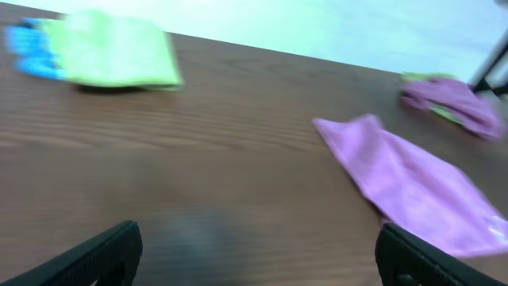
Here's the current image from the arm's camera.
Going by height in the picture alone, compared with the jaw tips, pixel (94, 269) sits lower.
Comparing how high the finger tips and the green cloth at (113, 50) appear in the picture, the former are lower.
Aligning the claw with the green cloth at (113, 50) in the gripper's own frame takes 18.9 cm left and 3.4 cm up.
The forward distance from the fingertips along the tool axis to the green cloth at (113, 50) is 28.8 cm.
